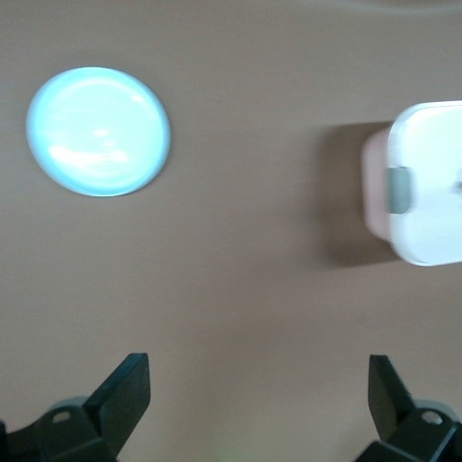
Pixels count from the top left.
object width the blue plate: 20 cm.
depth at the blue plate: 56 cm.
